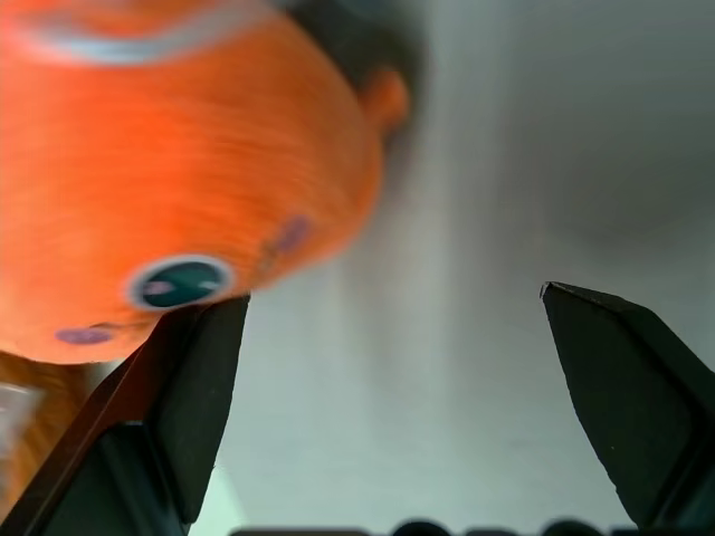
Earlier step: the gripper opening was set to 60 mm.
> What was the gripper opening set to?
The gripper opening was set to 60 mm.
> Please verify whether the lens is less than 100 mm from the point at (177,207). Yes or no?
yes
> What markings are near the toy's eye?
There are purple oval patches near the eye.
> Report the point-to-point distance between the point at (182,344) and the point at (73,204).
26 mm
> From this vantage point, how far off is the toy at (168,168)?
67 mm
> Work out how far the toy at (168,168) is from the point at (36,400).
248 mm
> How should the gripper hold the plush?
Gently, with a light squeeze
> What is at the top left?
An orange soft toy
